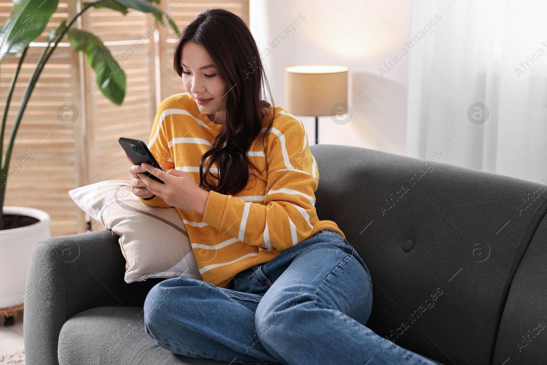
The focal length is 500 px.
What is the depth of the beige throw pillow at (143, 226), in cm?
131.2
